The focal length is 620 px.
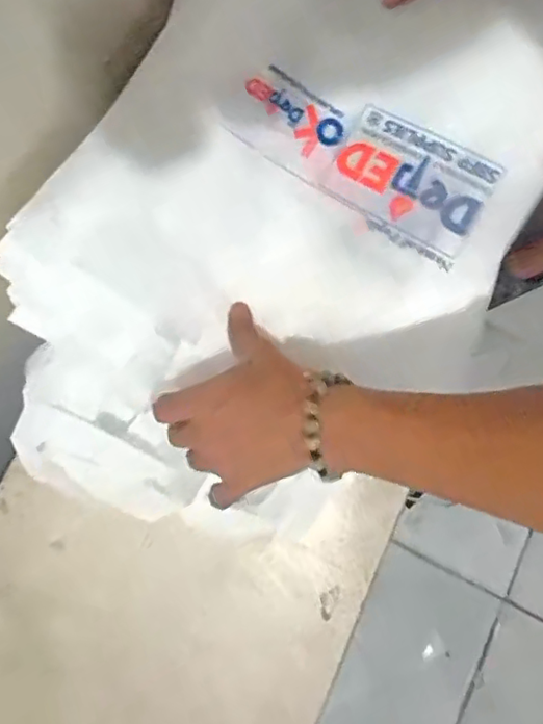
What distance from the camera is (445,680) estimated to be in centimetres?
108.6

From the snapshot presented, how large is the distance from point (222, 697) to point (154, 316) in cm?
38.6

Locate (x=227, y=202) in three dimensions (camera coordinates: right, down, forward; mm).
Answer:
(-37, -138, 507)

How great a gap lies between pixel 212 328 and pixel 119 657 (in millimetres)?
349

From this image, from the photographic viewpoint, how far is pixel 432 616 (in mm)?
1113

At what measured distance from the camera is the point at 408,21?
1.620 feet

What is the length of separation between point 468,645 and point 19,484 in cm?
78.7

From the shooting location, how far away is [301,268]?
1.707ft

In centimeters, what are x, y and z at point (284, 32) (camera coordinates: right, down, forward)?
(1.2, -28.9, 49.8)

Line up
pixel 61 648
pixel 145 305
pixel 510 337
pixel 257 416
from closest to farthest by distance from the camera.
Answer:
pixel 257 416, pixel 145 305, pixel 61 648, pixel 510 337

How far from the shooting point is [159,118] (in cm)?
49.8

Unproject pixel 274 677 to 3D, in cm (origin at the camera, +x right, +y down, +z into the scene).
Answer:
(0.4, 29.0, 66.2)

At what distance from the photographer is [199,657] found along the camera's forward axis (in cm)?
66.3

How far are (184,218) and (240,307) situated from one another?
8.7 cm

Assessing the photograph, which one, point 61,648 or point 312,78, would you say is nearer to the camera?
point 312,78

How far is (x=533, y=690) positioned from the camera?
1.090m

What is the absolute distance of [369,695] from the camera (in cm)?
107.8

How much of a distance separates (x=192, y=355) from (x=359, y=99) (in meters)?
0.263

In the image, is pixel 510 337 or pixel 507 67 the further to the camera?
pixel 510 337

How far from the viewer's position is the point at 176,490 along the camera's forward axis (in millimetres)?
533

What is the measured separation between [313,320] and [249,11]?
27.3 centimetres

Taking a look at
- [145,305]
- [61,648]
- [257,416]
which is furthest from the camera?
[61,648]

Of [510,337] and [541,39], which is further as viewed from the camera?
[510,337]
